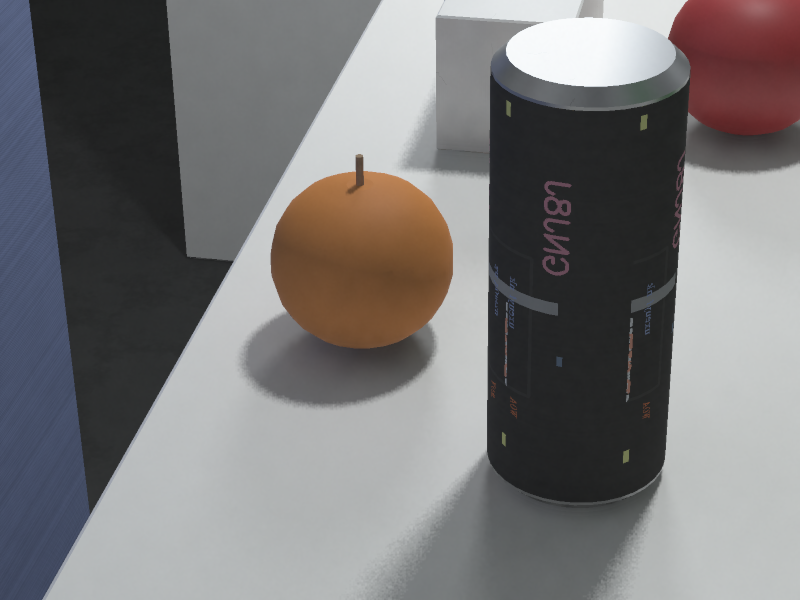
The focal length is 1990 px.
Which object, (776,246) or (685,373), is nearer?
(685,373)

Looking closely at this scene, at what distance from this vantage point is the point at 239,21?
2.043m

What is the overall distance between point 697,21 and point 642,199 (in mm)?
251

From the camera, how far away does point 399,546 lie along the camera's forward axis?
562 mm

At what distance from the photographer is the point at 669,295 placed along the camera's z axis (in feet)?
1.806

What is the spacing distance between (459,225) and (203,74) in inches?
54.92

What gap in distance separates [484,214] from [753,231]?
0.320 feet

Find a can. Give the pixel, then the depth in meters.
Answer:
[583, 256], 0.529 meters

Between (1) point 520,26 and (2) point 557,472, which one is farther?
(1) point 520,26

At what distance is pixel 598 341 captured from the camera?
0.542 metres

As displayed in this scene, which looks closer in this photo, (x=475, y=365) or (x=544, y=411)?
(x=544, y=411)

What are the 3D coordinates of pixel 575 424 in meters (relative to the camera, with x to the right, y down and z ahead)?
(0.049, 0.035, 0.556)

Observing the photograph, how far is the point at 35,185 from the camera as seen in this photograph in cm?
106.0

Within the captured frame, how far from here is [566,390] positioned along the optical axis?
21.70 inches

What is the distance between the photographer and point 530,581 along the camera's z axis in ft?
1.798

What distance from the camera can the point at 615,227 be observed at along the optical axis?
1.721ft

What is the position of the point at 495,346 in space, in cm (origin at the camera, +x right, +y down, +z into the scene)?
(2.7, 1.3, 56.3)

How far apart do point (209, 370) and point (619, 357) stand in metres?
0.155
